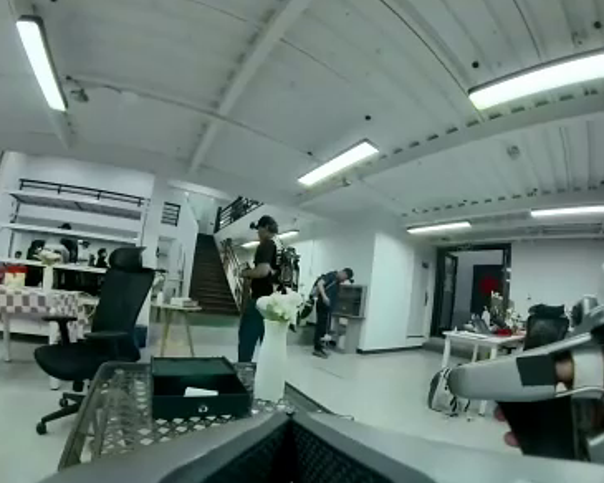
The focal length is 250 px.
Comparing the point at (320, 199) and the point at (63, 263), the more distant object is the point at (320, 199).
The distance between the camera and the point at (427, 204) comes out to 14.5 ft.
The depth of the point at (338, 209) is 17.0 ft.
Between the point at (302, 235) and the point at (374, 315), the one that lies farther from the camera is the point at (302, 235).
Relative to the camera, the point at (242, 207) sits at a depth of 19.2 ft.
